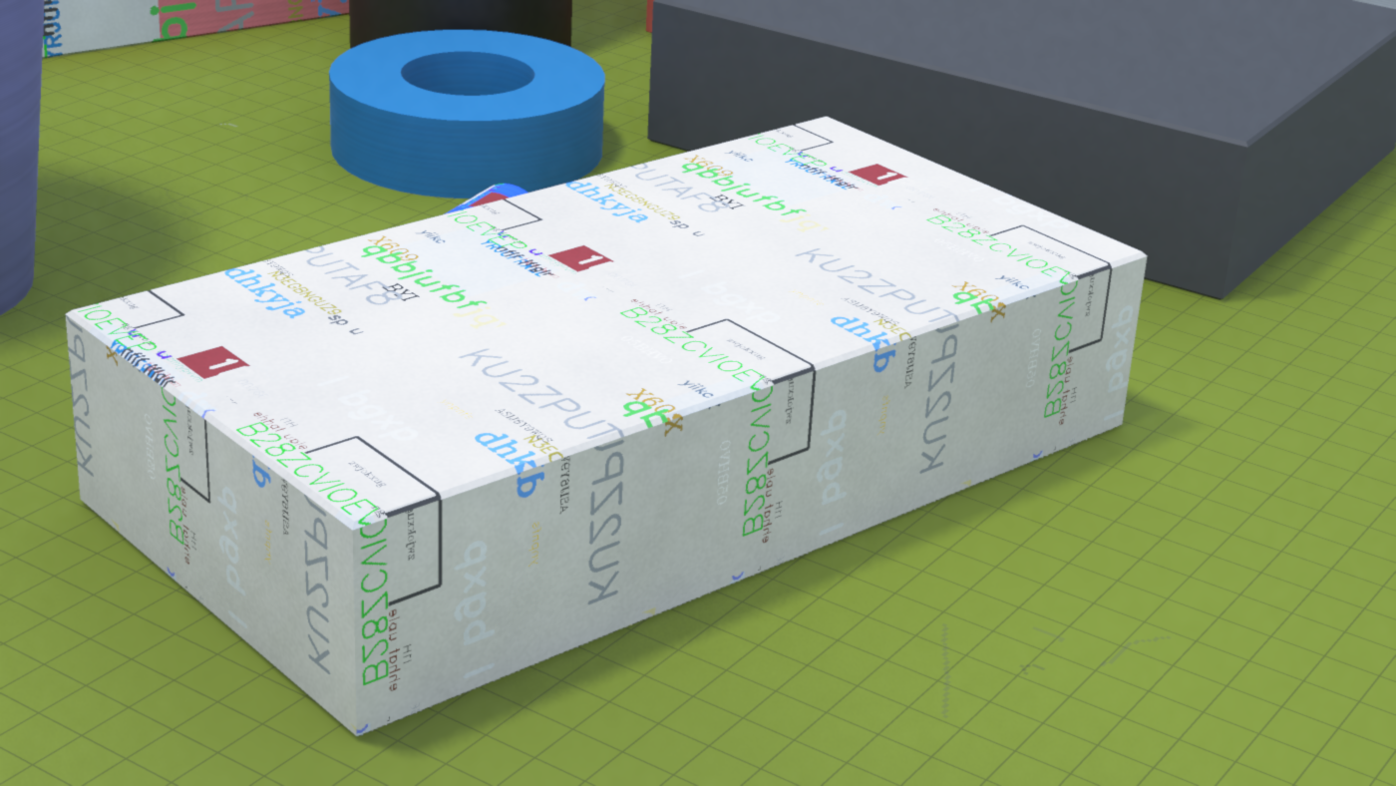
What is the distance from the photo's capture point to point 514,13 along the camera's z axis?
0.60 m

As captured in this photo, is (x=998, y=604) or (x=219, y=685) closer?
(x=219, y=685)

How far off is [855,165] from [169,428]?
6.25 inches

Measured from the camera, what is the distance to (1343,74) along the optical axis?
1.750 ft

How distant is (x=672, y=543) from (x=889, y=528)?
0.05 m

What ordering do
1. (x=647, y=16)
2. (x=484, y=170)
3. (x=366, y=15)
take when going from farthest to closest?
(x=647, y=16) → (x=366, y=15) → (x=484, y=170)

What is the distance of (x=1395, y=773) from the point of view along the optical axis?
0.35 m

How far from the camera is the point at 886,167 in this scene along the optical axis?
0.46m

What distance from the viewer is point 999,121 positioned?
0.52 metres

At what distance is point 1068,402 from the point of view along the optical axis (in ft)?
1.42

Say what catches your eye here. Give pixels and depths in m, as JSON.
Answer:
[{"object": "box", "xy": [587, 402], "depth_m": 0.365}]

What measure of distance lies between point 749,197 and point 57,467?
0.451 ft

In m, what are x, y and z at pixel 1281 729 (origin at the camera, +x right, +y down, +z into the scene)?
(0.090, 0.052, 0.359)

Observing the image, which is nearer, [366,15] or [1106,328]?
[1106,328]

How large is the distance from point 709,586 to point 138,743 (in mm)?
97

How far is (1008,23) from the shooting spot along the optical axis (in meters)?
0.55

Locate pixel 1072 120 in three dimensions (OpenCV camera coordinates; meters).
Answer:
(0.082, -0.060, 0.507)

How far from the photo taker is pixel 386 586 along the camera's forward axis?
336mm
